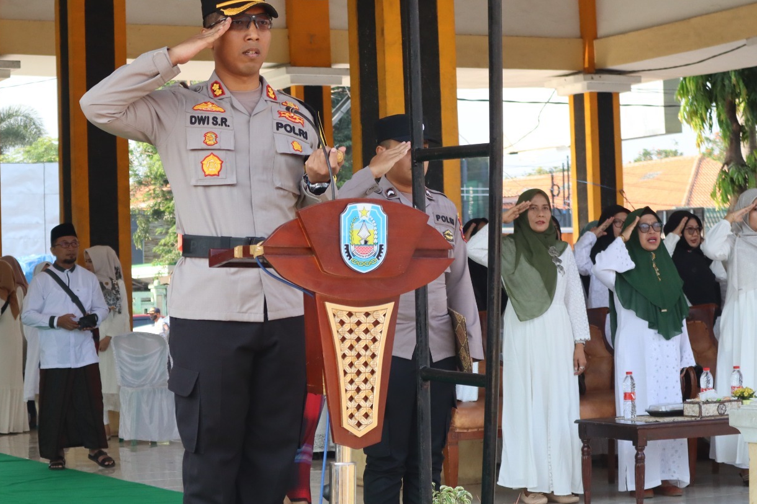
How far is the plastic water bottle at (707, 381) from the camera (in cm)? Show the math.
Edge pixels: (707, 367), (707, 399)
True span ≈ 18.2 cm
Span in pixels = 399 − 367 = 32 px
Focal length ≈ 1180 px
Depth = focal length × true span / span in pixels = 1180 × 18.2 / 32 = 671.1 cm
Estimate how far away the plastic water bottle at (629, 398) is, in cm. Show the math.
Edge pixels: (629, 370), (629, 419)
True span ≈ 27.6 cm
Span in pixels = 419 − 370 = 49 px
Depth = focal length × true span / span in pixels = 1180 × 27.6 / 49 = 664.7 cm
